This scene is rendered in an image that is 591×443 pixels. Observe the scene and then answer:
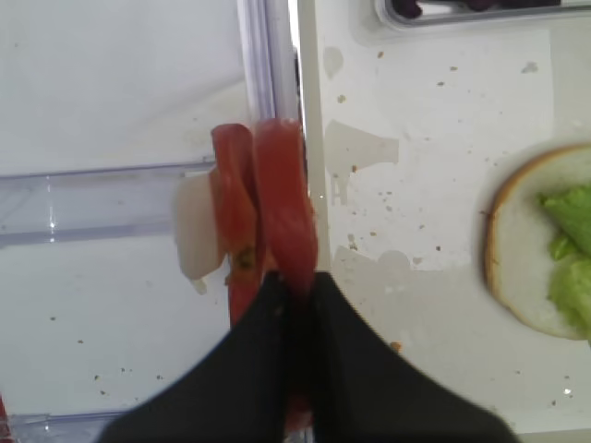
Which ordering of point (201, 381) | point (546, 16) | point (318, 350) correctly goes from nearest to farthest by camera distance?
point (201, 381) < point (318, 350) < point (546, 16)

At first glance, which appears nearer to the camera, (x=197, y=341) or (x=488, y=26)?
(x=488, y=26)

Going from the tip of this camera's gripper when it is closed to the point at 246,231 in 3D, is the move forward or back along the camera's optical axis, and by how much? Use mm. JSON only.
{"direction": "forward", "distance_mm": 46}

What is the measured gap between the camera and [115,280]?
23.3cm

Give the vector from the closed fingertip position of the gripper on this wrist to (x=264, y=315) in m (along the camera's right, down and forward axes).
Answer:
(-0.008, -0.004, -0.029)

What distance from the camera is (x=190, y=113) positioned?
208 mm

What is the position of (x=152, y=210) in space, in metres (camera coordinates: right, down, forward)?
(-0.070, 0.005, 0.222)

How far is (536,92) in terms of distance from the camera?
20.3 cm

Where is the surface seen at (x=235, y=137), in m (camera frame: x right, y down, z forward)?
(-0.023, -0.023, 0.166)

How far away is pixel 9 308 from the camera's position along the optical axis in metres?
0.237

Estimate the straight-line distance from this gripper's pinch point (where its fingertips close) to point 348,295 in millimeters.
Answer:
116

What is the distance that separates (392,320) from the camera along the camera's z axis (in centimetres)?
23.6

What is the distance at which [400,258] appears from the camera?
22.6 cm

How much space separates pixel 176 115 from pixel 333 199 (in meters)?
0.083

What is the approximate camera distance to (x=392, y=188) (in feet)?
0.710

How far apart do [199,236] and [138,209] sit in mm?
69

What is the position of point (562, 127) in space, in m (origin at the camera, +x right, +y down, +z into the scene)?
(0.121, -0.033, 0.208)

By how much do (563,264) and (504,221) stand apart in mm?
32

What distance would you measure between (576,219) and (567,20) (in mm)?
85

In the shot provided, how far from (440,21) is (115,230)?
0.587 feet

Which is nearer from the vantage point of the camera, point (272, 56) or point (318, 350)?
point (318, 350)

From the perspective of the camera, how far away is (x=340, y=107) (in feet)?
0.676

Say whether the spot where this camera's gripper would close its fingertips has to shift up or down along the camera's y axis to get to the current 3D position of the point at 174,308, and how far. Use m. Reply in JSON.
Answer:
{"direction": "down", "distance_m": 0.029}

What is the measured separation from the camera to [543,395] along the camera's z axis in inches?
9.74

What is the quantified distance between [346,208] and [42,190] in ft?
0.480

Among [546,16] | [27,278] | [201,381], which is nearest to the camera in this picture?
[201,381]

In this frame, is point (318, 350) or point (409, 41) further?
point (409, 41)
